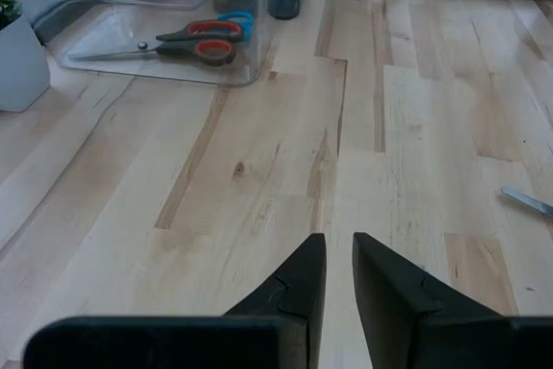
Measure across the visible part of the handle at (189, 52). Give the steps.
Actual size ≈ 9.1 cm
Endpoints: (157, 52), (234, 52)
Size in the image = 234 - 157 = 77 px
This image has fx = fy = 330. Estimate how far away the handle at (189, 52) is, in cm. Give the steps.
Depth = focal length · actual size / size in the image = 330 · 9.1 / 77 = 39.0 cm
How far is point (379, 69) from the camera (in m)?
0.399
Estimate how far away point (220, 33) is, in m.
0.391
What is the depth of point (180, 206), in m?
0.260
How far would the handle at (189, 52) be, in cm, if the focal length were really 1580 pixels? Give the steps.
Depth = focal length · actual size / size in the image = 1580 · 9.1 / 77 = 186.7 cm
